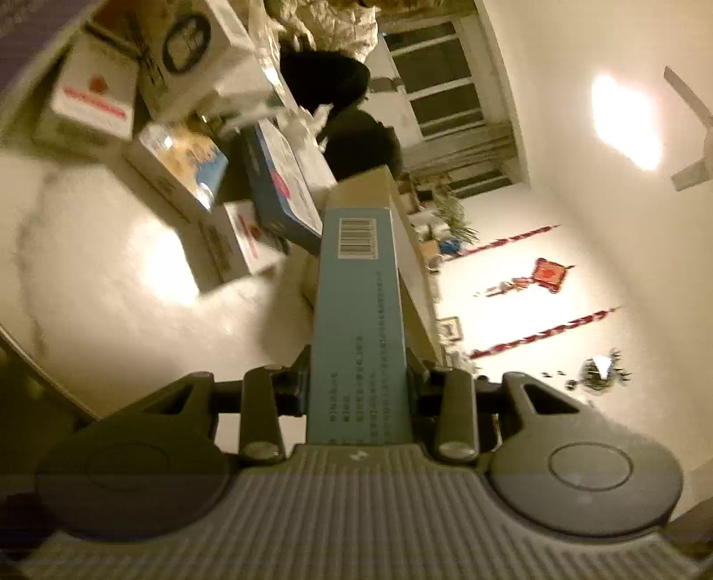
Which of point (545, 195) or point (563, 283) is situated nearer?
point (563, 283)

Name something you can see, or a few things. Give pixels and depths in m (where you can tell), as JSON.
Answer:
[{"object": "red label", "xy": [93, 98]}, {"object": "white marble table", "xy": [111, 267], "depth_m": 0.145}, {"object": "long pale-blue box", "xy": [356, 303], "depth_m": 0.135}, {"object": "tan cardboard box", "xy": [365, 187], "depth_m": 0.508}]

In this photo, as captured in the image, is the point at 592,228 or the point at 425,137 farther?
the point at 425,137

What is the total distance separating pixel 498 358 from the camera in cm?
249.8

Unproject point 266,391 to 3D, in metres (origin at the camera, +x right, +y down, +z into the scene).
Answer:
(-0.026, 0.032, 0.085)

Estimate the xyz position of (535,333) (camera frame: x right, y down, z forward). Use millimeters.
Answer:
(1488, 482, 2494)

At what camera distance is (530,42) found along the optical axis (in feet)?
7.97

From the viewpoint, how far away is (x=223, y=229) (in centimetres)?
22.6

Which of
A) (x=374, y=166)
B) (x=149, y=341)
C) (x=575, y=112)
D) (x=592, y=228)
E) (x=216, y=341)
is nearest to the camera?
(x=149, y=341)

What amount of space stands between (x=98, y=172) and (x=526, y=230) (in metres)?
3.94

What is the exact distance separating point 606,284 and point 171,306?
328.3cm

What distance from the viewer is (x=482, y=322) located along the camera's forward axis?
285.3cm

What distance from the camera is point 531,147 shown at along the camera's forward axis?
11.610ft

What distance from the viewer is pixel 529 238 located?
334.7cm

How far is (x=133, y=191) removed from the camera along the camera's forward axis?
0.17 meters

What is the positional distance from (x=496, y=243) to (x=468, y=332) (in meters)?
1.26

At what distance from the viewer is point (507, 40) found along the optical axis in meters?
2.67

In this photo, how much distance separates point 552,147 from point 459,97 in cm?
185.2
